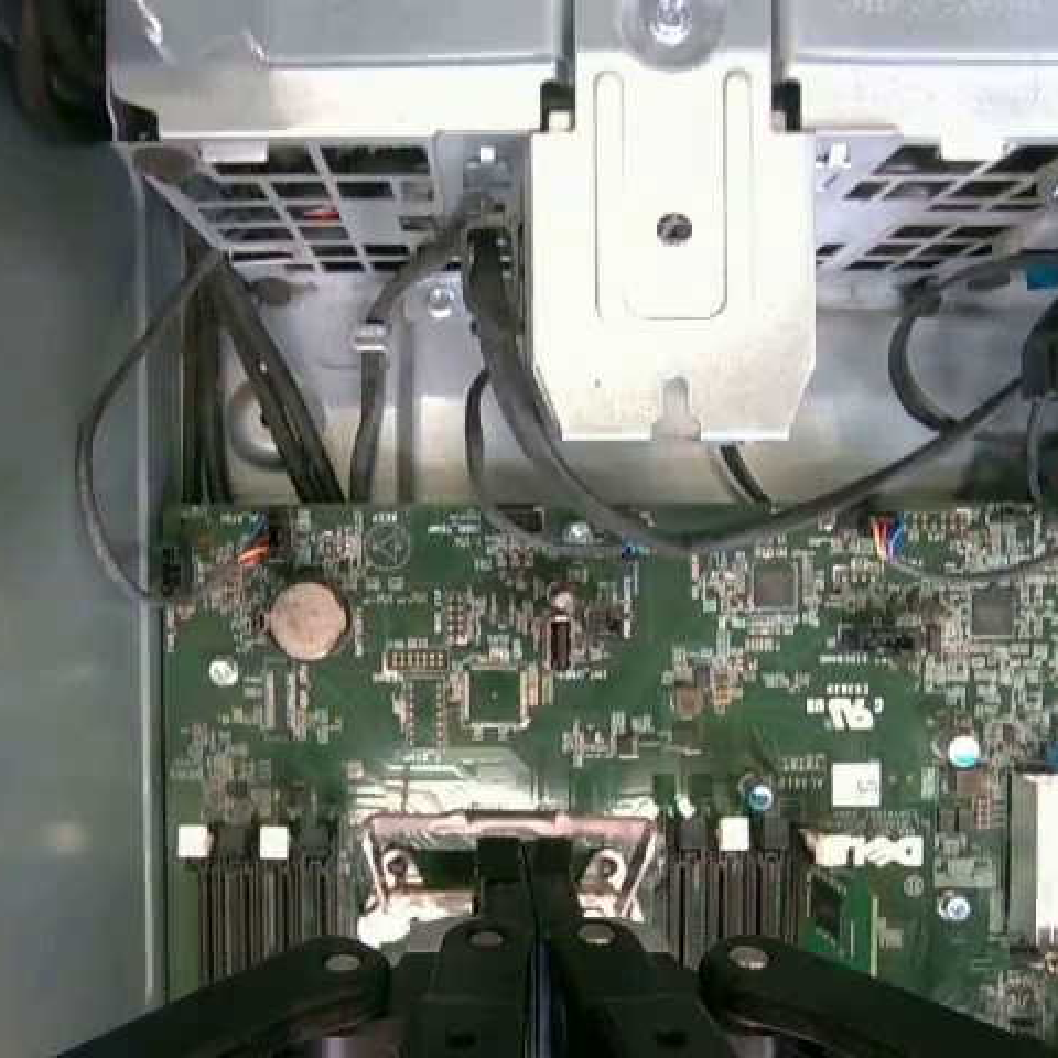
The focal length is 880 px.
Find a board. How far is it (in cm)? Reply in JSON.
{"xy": [772, 704], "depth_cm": 23.1}
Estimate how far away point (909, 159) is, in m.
0.162
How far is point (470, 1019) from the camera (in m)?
0.091
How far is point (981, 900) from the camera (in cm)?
23.1
